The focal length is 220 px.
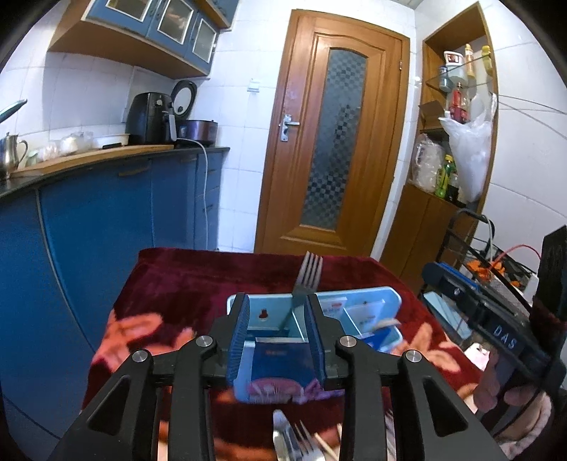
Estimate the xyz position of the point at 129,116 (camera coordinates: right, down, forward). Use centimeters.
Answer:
(-75.0, -63.0, 77.0)

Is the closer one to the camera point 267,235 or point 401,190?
point 401,190

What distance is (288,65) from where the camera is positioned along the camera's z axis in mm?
1073

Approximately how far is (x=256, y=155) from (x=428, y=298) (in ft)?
4.193

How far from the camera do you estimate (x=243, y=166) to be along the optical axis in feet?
4.641

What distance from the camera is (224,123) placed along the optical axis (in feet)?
4.255

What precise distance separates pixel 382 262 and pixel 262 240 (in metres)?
0.867

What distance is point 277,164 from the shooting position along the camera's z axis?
1.358 metres

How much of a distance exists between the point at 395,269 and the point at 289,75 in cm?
137.9

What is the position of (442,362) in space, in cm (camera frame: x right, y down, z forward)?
(26.9, 19.7, 24.3)

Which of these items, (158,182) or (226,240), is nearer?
(158,182)

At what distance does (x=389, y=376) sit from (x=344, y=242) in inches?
60.31

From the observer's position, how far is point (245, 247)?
166.2 centimetres

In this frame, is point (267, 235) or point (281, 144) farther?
point (267, 235)

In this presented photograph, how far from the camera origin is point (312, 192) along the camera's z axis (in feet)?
4.660

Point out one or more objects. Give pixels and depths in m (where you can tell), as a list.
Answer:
- light blue divided bin [392, 295]: 0.236 m
- wire rack [496, 259]
- white spoon [385, 323]
- metal fork [309, 271]: 0.216 m
- red flowered cloth [177, 284]: 0.349 m

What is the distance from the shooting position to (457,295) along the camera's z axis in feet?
0.406

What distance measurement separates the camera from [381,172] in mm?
1304
